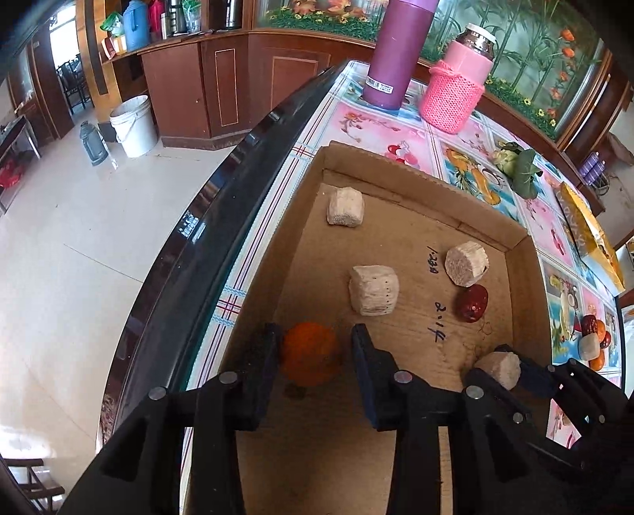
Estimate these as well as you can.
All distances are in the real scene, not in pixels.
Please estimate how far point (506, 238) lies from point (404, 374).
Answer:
0.185 m
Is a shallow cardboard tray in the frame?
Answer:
yep
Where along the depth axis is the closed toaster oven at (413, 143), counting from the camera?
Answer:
not in view
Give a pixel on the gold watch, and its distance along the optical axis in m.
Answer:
no gold watch in view
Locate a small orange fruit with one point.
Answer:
(311, 352)
